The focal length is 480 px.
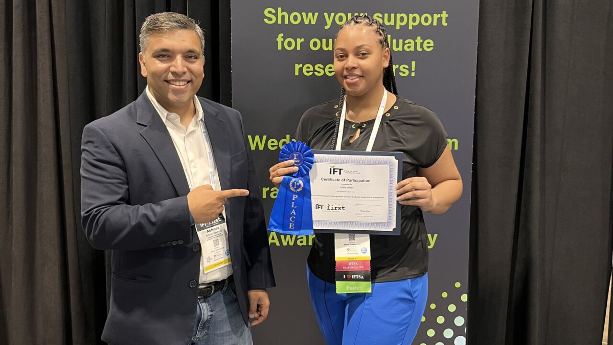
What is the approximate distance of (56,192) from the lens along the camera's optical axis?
275cm

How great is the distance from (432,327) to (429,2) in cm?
163

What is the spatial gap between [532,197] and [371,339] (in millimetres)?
1519

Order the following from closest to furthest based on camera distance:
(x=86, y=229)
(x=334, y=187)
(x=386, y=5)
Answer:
(x=86, y=229)
(x=334, y=187)
(x=386, y=5)

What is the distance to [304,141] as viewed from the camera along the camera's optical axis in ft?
6.48

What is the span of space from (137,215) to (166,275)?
0.25 m

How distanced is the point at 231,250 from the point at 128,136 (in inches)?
19.8

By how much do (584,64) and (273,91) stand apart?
70.4 inches

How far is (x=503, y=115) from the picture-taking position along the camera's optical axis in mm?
2730

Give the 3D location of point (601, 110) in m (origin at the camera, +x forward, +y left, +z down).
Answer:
(2.77, -1.69, -0.35)

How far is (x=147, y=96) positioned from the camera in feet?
5.32

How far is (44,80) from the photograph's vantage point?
268cm

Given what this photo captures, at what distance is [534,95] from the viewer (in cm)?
269

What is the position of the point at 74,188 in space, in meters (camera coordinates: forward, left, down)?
(2.81, 1.35, 0.09)

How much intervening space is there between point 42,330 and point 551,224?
305 centimetres

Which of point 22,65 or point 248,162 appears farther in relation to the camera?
point 22,65

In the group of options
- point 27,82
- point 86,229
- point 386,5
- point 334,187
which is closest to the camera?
point 86,229

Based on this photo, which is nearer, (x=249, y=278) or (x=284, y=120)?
(x=249, y=278)

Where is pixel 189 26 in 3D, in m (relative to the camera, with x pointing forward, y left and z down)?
(1.60, 0.39, -0.48)

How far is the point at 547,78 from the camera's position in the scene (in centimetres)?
276

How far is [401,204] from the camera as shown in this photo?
175cm

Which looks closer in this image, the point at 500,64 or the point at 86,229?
the point at 86,229

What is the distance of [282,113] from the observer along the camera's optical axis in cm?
239
